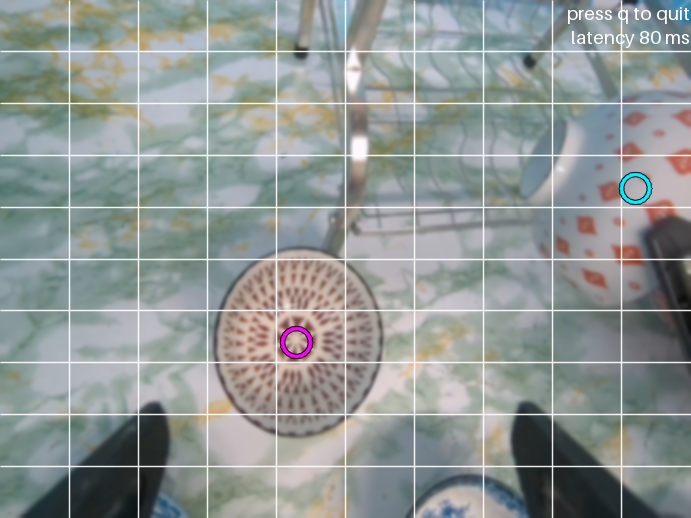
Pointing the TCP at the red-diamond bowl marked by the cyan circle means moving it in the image up.
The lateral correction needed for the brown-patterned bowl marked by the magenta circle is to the left.
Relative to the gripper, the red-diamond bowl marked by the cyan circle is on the right.
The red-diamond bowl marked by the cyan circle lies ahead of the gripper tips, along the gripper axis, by 94 mm.
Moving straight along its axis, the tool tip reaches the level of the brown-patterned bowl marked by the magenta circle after 157 mm.
